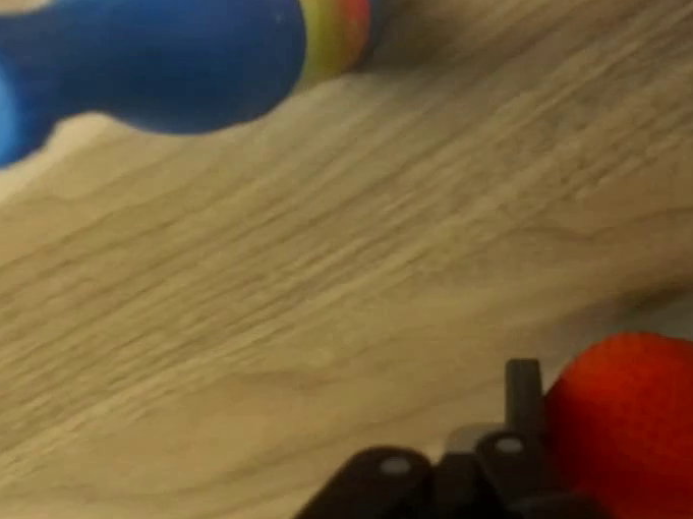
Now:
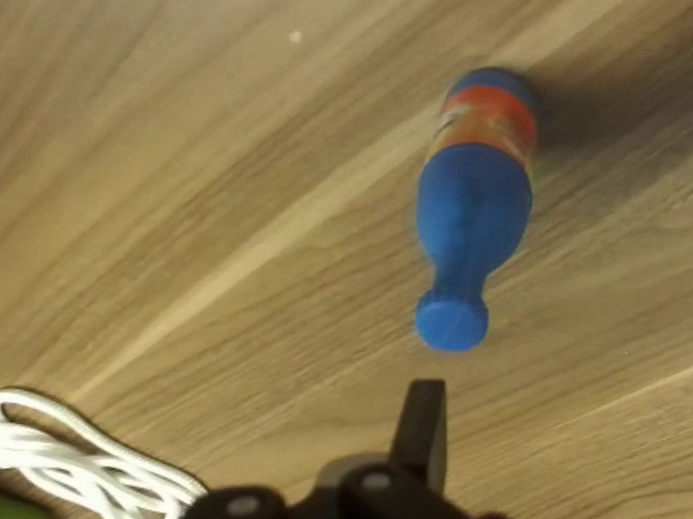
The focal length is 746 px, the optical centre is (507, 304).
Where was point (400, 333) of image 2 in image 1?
[176, 356]
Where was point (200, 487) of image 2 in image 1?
out of view
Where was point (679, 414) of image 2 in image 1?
out of view
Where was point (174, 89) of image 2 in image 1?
out of view
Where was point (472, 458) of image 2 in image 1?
out of view
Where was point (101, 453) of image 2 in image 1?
out of view
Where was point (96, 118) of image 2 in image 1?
out of view
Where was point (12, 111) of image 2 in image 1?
out of view
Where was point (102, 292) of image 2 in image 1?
out of view
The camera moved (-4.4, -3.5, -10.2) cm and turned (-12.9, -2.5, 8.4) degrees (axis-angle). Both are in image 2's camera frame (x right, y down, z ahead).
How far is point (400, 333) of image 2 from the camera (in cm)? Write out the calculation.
In image 1: (176, 356)
Lens distortion: small
With the camera's turn undone = (176, 356) rotated by (12.9, 2.5, -8.4) degrees = (212, 233)
Disparity in x = 212 - 400 = -188 px
Pixels from centre = 212 - 507 = -295 px
Depth = (focal length · move right - pixels from centre · move ahead) / disparity = (746 · (-4.4) - (-295) · (-10.2)) / (-188) = (-3282.4 - 3009) / (-188) = -6291.4 / (-188) = 33.5 cm
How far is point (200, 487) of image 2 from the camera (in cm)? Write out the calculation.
In image 1: out of view, so can't triangulate
Depth ≈ 42.7 cm
